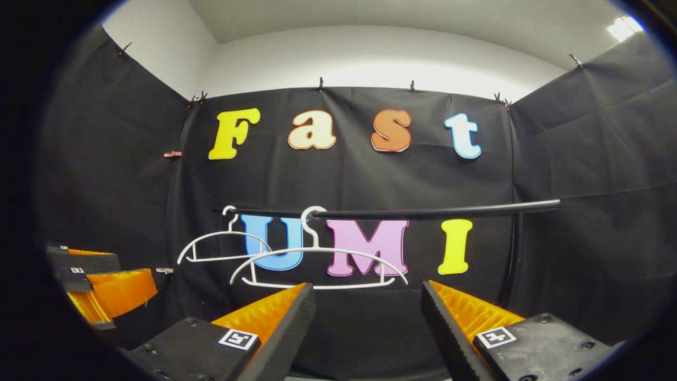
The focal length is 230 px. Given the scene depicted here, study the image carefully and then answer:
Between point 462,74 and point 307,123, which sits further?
point 462,74

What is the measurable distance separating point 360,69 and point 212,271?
5.409 ft

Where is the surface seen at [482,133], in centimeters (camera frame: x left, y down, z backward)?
(-80.4, -36.7, -104.1)

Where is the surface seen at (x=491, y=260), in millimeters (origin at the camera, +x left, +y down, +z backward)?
(-796, 436, -939)

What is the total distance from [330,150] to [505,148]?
3.284ft

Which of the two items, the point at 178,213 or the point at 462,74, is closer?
the point at 178,213

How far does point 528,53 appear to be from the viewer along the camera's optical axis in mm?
1341

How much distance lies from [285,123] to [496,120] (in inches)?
48.92

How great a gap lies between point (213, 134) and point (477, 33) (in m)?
2.425

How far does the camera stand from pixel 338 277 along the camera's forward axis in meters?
1.009

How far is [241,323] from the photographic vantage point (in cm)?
8.7

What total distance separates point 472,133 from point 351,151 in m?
0.688

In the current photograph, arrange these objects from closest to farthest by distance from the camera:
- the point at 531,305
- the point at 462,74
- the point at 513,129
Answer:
the point at 531,305, the point at 513,129, the point at 462,74

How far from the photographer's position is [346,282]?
1.001 meters

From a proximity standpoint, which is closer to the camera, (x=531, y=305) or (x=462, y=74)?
(x=531, y=305)

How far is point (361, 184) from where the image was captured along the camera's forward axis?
1019 millimetres

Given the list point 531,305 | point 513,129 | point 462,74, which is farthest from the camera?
point 462,74

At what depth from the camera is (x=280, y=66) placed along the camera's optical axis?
4.200ft

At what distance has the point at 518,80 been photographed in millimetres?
1289

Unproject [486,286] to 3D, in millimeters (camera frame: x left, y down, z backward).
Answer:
(-779, 605, -916)

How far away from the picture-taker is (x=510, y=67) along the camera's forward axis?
4.334 feet

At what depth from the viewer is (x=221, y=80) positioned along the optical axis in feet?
4.003

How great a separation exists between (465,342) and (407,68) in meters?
1.688
